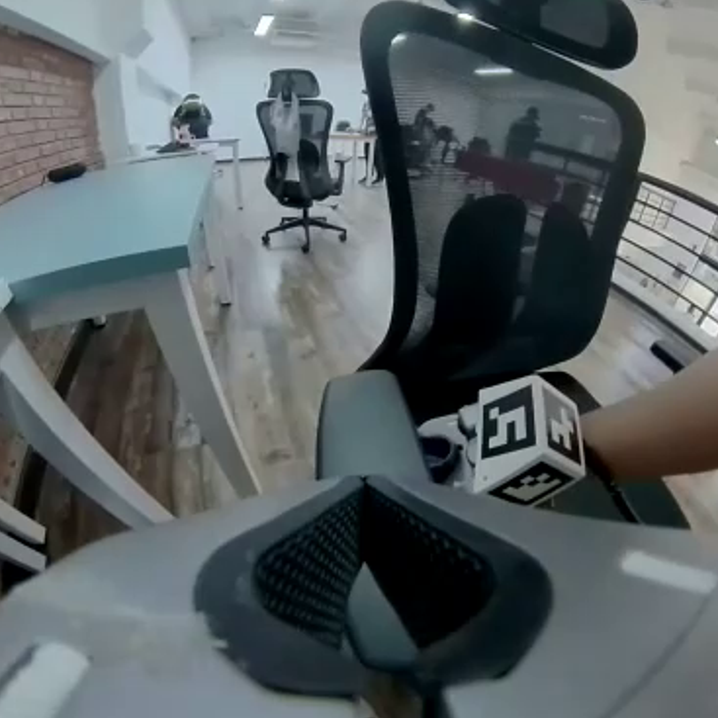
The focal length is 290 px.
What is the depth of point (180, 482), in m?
0.765
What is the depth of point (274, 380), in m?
1.136
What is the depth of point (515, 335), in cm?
47.9
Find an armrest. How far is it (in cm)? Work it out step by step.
Position in the image: (364, 427)
Opposite edges: (317, 426), (415, 426)
Span in the image = 415 − 317 = 98 px
True span ≈ 8.2 cm
Depth = focal length × true span ÷ span in the image = 290 × 8.2 ÷ 98 = 24.3 cm
